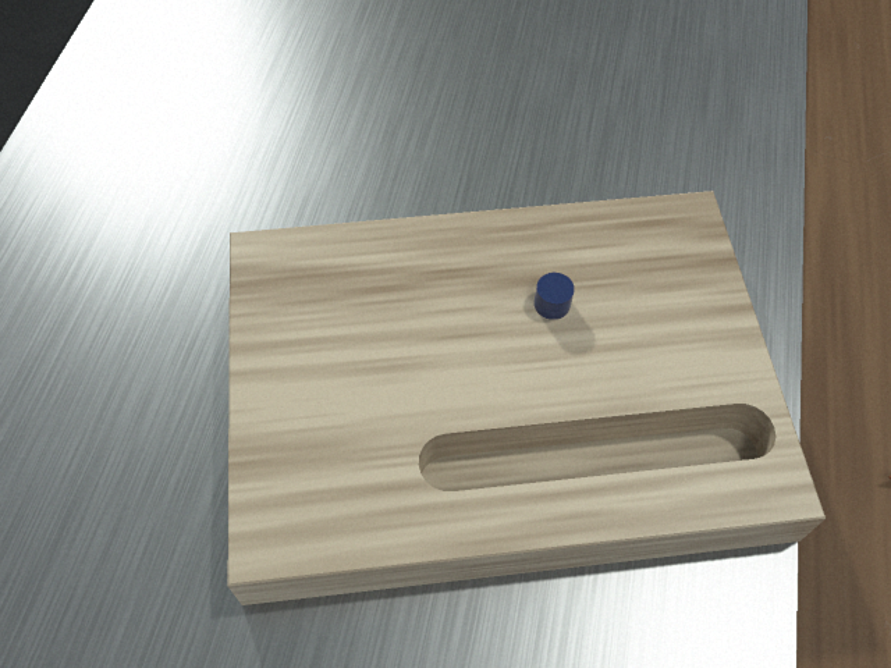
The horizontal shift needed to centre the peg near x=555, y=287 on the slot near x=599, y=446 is 0.048 m.
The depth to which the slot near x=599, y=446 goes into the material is 0.016 m.
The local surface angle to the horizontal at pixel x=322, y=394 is 0°.
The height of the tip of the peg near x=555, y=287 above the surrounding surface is 0.009 m.
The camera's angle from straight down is 31°.
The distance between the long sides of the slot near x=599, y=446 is 0.017 m.
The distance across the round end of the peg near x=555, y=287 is 0.011 m.
